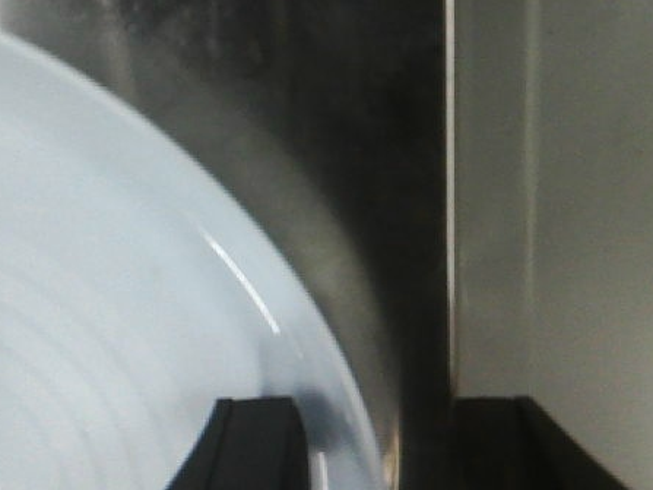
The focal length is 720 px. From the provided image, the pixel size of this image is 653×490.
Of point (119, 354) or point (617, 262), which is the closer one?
point (119, 354)

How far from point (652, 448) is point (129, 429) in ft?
3.027

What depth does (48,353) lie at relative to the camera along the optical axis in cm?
12.5

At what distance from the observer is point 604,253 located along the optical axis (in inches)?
34.05

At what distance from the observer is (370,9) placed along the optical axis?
106 millimetres

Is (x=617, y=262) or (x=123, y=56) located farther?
(x=617, y=262)

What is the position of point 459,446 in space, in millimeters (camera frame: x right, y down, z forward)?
(18, 28, 99)

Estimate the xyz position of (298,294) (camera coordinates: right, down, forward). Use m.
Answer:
(-0.004, 0.008, 0.111)

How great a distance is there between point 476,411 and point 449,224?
0.028 metres

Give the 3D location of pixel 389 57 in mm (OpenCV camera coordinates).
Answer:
(9, -28, 107)

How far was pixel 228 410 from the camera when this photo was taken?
0.107 meters

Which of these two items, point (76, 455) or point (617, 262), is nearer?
point (76, 455)

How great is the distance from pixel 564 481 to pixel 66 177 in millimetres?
84

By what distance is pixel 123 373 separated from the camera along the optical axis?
0.405 feet

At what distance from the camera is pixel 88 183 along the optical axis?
115 mm

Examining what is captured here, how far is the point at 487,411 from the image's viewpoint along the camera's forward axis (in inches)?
4.09

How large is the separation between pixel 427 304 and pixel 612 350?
2.782 feet

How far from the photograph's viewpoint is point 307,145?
0.110 m

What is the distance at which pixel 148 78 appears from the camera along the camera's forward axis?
112mm

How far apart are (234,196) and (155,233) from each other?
0.014 m

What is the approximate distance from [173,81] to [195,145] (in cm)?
1.0
